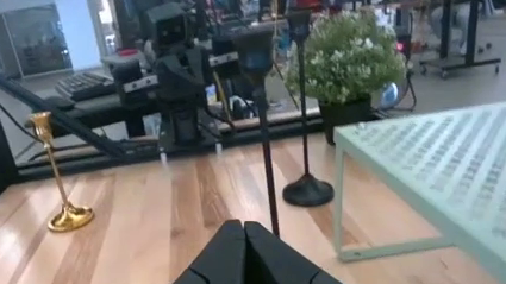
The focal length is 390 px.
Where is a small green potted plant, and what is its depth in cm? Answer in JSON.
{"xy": [355, 61], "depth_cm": 56.0}
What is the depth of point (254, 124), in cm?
79.1
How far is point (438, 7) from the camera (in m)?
3.891
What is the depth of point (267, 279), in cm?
7.6
